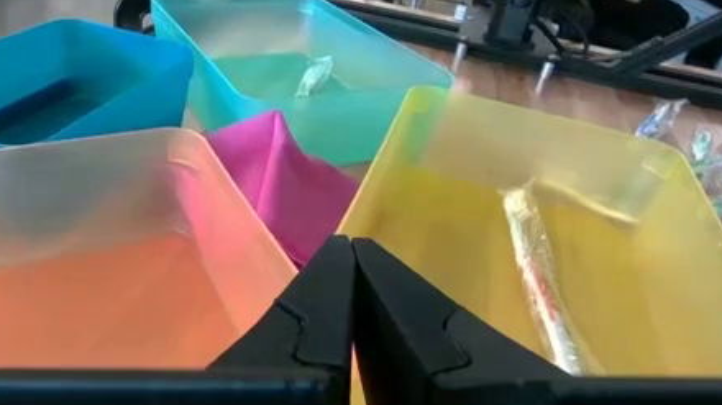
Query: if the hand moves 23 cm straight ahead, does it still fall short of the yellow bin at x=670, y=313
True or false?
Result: False
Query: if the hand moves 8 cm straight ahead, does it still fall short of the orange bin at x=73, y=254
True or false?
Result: True
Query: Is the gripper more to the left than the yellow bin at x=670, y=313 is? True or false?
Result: True
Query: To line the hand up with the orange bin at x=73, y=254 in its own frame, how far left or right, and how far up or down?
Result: 15.3 cm left, 10.2 cm down
